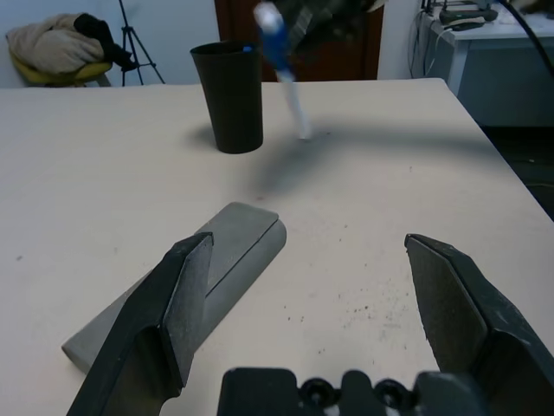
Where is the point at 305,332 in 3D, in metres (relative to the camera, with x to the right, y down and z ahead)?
(0.017, 0.074, 0.203)

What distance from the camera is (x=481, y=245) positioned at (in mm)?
250

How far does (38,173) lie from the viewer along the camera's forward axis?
41.1 centimetres

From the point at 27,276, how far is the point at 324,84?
1.780ft

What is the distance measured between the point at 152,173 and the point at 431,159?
0.308 metres

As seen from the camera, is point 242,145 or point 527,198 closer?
point 527,198

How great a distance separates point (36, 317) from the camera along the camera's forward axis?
22.8 cm

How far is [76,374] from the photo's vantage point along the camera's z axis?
0.623ft

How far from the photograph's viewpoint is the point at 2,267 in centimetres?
27.4

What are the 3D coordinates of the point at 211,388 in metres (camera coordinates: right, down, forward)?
(-0.035, 0.096, 0.179)

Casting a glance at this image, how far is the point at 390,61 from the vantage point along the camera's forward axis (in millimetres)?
1935

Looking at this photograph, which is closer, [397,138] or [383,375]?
[383,375]

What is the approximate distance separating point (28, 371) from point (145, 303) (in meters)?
0.178

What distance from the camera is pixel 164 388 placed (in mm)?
82

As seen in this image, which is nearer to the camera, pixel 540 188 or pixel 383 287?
pixel 383 287

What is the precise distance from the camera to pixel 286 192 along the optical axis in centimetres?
33.3

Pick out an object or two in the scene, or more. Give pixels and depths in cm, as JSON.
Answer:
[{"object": "black cup", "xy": [228, 96], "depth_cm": 36.5}]

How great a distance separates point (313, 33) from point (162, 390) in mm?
231
